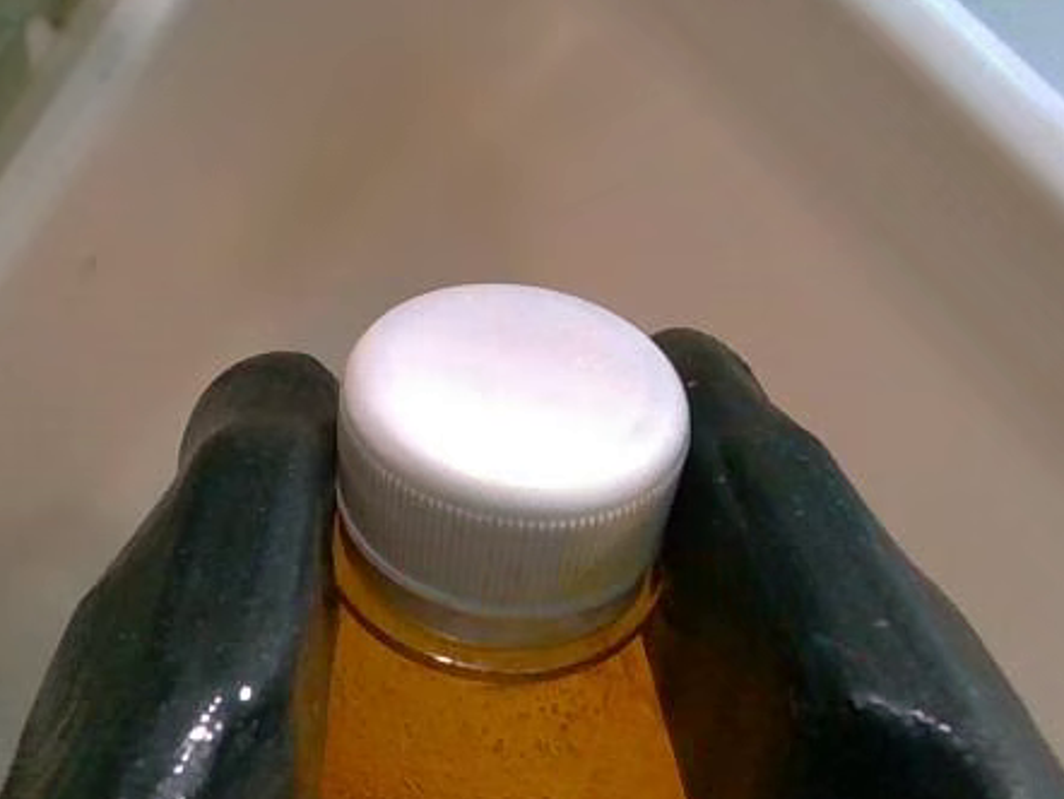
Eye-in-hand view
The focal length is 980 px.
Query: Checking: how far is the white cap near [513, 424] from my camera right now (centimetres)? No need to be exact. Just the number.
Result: 7
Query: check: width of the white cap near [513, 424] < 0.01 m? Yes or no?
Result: No
